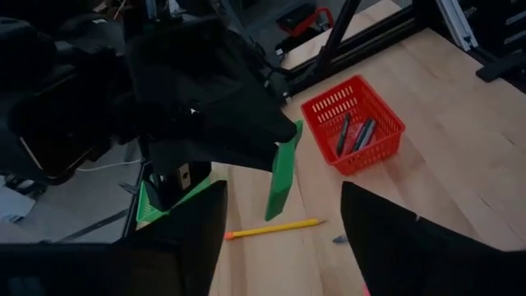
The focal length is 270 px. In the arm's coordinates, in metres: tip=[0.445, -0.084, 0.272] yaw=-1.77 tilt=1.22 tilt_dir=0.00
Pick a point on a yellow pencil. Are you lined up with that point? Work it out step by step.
Yellow pencil: pixel (271, 228)
Spot straight below the gripper: (289, 196)
Error right in the picture: about -0.135 m
Error up in the picture: about 0.156 m (measured in the arm's xy plane; from this camera angle, the point appears below the landing spot)
Picture right, in the arm's axes = (cos(yaw), sin(yaw)) = (cos(-1.77), sin(-1.77)) = (-0.198, -0.980)
Picture up, in the arm's axes = (-sin(yaw), cos(yaw)) = (0.980, -0.198)
Move = error right * picture right + error up * picture up = -0.135 * (-0.198, -0.980) + 0.156 * (0.980, -0.198) = (0.180, 0.101) m
Target = tip + move = (0.445, -0.084) + (0.180, 0.101) = (0.625, 0.017) m
Distance to move = sqrt(0.180^2 + 0.101^2) = 0.206 m
Lined up (within 0.02 m)? 0.206 >= 0.02, so no
